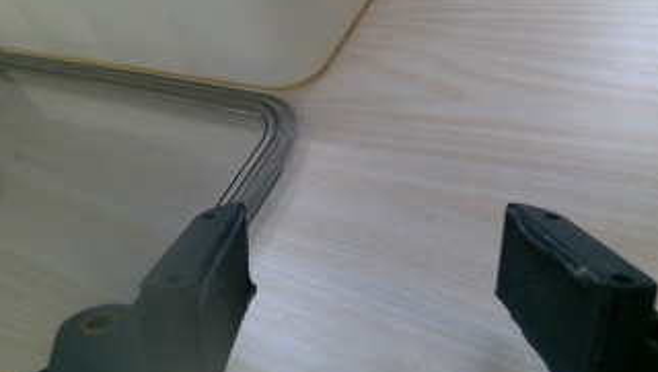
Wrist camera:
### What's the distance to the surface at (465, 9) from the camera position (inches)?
9in

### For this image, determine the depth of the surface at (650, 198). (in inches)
6in

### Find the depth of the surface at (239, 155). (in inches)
8in

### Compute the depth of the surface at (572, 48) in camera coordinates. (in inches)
8in

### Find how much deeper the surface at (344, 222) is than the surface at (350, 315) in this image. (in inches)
1in

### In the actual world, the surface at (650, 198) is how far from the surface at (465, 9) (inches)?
5in

